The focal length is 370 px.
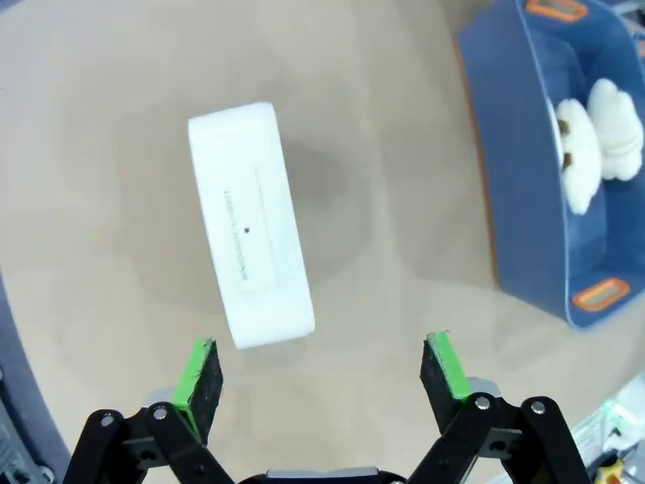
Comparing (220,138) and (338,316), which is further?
(338,316)

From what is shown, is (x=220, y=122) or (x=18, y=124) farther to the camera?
(x=18, y=124)

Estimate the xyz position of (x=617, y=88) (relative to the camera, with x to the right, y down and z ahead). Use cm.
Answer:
(32.8, -17.7, 28.1)

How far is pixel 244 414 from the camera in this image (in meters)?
0.274

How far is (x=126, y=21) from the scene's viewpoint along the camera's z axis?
214 mm

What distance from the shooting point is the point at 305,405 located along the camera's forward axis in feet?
0.935

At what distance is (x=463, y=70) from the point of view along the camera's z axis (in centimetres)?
28.1

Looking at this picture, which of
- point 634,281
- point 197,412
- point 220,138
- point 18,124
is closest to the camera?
point 197,412

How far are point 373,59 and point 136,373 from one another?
0.310 m

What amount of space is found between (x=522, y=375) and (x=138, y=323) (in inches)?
14.91

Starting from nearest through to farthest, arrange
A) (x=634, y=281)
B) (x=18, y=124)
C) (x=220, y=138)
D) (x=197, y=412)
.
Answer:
(x=197, y=412)
(x=220, y=138)
(x=18, y=124)
(x=634, y=281)

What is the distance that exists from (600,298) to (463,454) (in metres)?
0.298

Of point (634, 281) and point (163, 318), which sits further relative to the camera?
point (634, 281)

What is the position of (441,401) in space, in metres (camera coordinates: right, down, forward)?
(0.039, 0.051, 0.108)

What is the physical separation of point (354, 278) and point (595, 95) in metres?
0.303

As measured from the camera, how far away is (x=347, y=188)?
0.271m

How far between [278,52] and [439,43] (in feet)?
0.468

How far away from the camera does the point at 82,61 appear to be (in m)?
0.210

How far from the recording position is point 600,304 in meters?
0.260

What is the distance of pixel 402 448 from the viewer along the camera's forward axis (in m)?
0.315

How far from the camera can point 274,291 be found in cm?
19.6

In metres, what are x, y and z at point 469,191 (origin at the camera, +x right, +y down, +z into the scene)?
(0.127, -0.049, 0.297)

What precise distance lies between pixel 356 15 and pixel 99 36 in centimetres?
20.6
